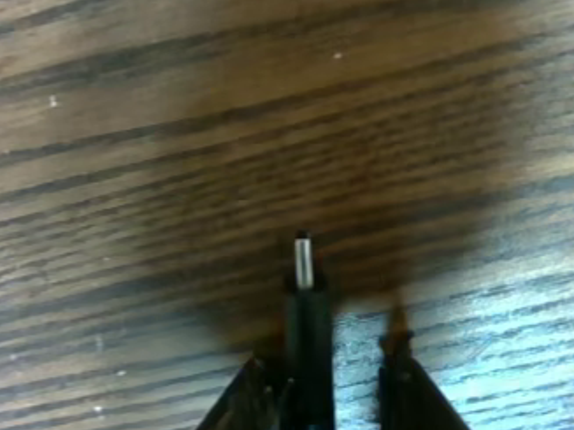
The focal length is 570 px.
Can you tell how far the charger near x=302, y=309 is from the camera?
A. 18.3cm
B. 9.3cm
B. 9.3cm
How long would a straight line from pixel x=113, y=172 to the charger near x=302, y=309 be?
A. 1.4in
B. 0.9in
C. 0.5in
A. 1.4in
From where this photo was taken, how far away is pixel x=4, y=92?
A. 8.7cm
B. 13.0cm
A. 8.7cm
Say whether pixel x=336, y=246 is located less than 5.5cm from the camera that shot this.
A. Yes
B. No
B. No
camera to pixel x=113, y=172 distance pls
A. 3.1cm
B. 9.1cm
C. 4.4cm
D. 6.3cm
B. 9.1cm
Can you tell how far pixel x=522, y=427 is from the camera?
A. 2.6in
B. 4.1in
B. 4.1in
